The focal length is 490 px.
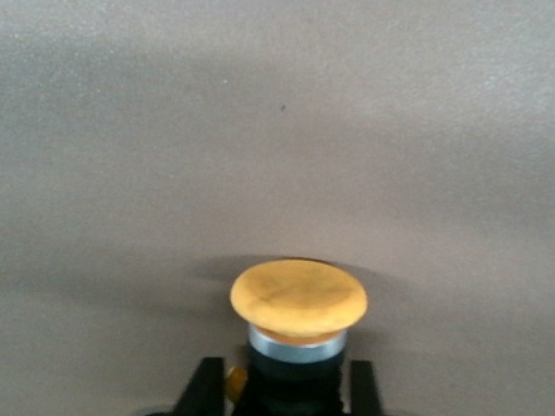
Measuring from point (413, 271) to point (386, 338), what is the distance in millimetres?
25

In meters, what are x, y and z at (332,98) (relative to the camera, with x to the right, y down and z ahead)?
(0.016, -0.032, 0.143)

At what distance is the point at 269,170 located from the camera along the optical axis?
0.492 feet

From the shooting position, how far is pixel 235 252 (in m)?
0.16

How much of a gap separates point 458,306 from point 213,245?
82 millimetres

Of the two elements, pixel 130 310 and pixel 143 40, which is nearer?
pixel 143 40

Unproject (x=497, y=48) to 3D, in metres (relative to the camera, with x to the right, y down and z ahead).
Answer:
(0.063, -0.045, 0.135)

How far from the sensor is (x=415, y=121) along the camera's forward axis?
142mm

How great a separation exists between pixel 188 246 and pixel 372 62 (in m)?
0.08

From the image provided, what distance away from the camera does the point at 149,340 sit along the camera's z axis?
0.17m

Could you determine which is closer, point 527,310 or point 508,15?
point 508,15

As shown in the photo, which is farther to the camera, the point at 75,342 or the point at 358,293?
the point at 75,342

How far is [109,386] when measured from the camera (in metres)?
0.17

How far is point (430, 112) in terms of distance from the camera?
0.14 meters

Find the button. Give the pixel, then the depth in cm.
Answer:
(294, 347), 13.5 cm

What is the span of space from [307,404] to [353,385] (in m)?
0.01

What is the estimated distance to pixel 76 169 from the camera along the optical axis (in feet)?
0.51

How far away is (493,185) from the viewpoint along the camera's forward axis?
145 mm
